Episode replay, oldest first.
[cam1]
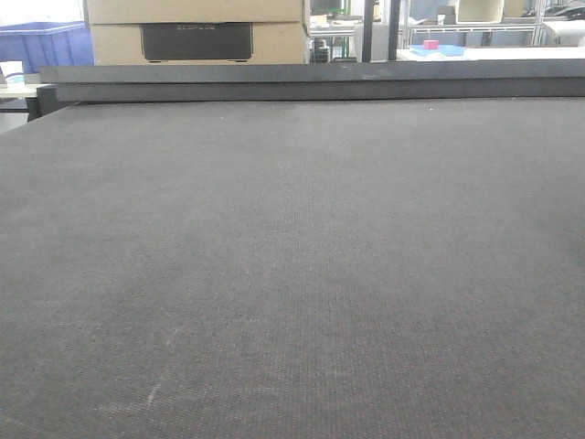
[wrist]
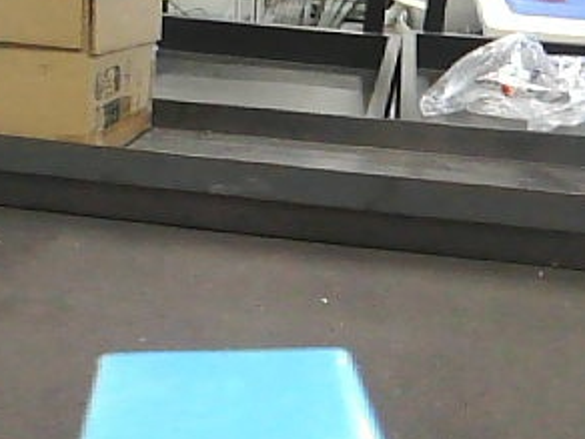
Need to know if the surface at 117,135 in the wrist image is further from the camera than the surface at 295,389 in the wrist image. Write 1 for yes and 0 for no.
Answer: 1
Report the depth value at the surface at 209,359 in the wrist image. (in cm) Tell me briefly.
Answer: Maybe 11.5 cm.
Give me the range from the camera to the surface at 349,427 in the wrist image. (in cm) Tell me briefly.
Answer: Roughly 9.8 cm.
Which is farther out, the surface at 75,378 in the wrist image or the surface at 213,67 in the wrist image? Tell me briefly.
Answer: Farther: the surface at 213,67 in the wrist image
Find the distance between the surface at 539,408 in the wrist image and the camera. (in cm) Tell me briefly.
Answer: Depth: 71.8 cm.
